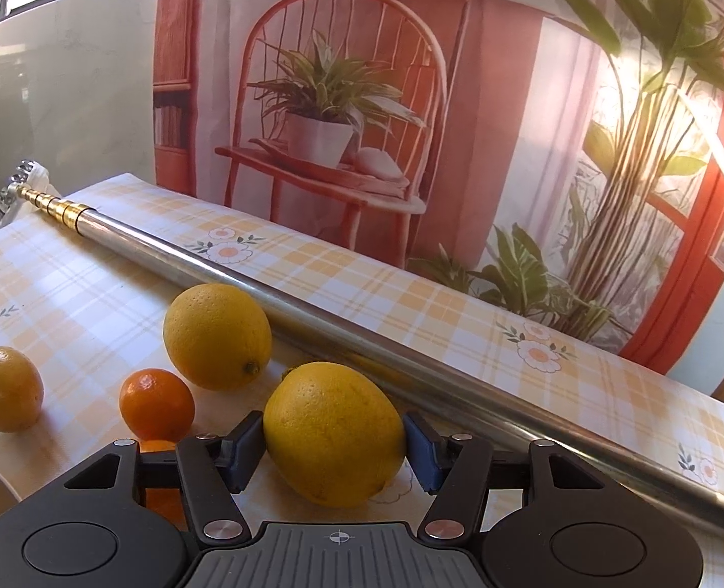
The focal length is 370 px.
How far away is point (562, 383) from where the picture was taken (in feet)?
0.795

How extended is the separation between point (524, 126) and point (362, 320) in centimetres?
39.6

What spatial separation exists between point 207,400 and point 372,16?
578 mm

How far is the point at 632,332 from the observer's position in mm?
470

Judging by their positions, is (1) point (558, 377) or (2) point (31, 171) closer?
(1) point (558, 377)

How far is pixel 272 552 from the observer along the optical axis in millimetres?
48

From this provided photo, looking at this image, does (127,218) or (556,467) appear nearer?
(556,467)

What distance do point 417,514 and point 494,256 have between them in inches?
19.23

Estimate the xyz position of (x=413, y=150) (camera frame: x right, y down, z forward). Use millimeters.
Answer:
(82, -225, 562)

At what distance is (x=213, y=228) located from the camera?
347 mm

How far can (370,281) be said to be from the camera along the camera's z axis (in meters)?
0.310

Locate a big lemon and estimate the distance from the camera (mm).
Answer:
(335, 433), 103 mm

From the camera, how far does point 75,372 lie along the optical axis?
0.175 meters

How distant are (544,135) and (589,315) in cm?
27.2

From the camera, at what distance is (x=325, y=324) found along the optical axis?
0.689 ft

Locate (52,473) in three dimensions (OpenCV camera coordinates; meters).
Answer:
(-0.151, 0.084, 0.122)

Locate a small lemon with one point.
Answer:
[6,388]

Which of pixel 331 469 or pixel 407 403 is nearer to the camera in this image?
pixel 331 469

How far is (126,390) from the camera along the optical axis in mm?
148
